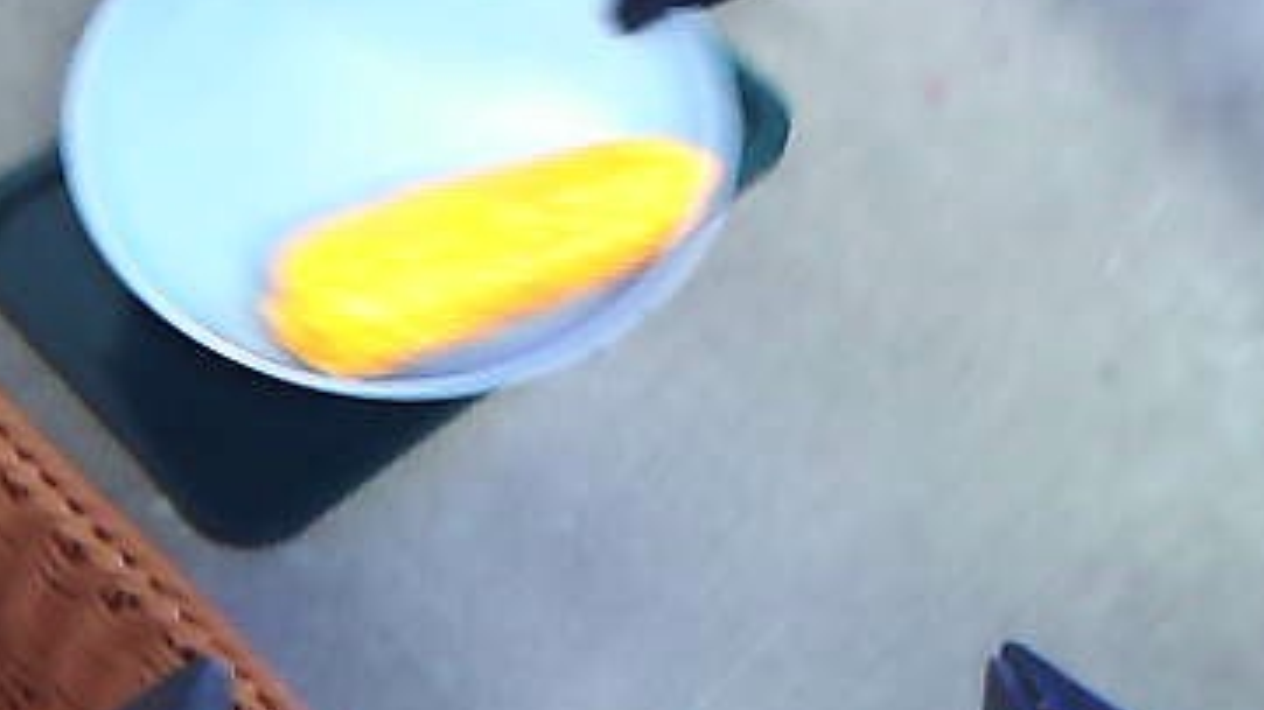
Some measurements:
If only the left half of the picture were blacked out, would the corn be mostly blacked out too?
[A] no
[B] yes
B
In a list sorted by increasing x-coordinate, would an object exactly at the image centre come after or before the corn?
[A] after
[B] before
A
